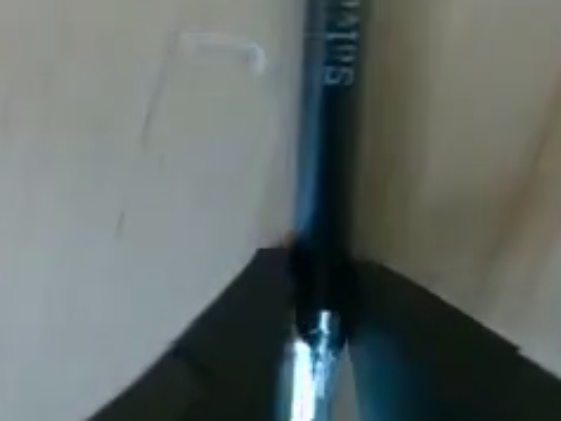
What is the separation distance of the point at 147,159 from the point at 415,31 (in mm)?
30

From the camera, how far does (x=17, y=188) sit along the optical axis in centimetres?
7.5

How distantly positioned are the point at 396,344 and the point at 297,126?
24mm

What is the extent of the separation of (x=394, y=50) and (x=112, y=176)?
3.2 cm

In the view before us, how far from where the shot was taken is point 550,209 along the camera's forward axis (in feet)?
0.267

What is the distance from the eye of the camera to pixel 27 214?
77mm

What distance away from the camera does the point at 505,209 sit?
0.271 feet

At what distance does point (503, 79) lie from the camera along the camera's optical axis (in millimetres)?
75

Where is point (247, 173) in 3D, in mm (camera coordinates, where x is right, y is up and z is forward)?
(-4, 4, 81)

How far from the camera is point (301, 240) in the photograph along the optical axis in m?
0.088

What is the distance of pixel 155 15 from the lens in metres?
0.072

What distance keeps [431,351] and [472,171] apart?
1.9 cm

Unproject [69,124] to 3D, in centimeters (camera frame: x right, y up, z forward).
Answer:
(-2.2, 0.9, 7.7)

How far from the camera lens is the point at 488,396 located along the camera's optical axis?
0.221 ft

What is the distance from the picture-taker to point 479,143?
79mm

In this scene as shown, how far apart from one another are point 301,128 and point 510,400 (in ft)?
0.108

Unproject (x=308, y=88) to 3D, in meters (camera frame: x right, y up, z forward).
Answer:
(0.003, 0.013, 0.078)
